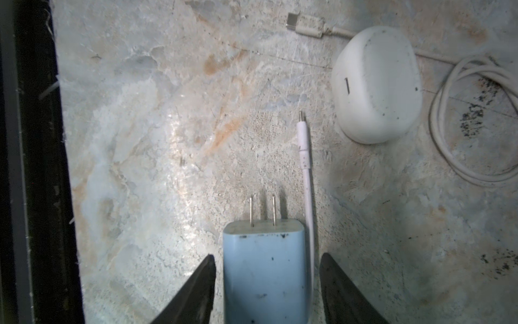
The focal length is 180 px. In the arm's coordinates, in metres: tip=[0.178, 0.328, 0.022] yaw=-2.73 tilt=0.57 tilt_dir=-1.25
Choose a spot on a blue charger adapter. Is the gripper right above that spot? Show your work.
Blue charger adapter: pixel (263, 280)
Spot straight below the gripper: (264, 264)
Offset right in the image ≈ -0.001 m
Offset up in the image ≈ -0.005 m
Image right, in the arm's axes = (cos(yaw), sin(yaw)) = (cos(-2.73), sin(-2.73)) = (-0.916, -0.400)
Image up, in the arm's axes = (-sin(yaw), cos(yaw)) = (0.400, -0.916)
Move = offset right × image right + offset up × image up = -0.001 × (-0.916, -0.400) + (-0.005) × (0.400, -0.916) = (-0.001, 0.005) m
New position = tip + move = (0.178, 0.328) + (-0.001, 0.005) = (0.177, 0.333) m
Length of the move = √((-0.001)² + 0.005²) = 0.005 m
Lined up (within 0.02 m)? 0.005 < 0.02, so yes
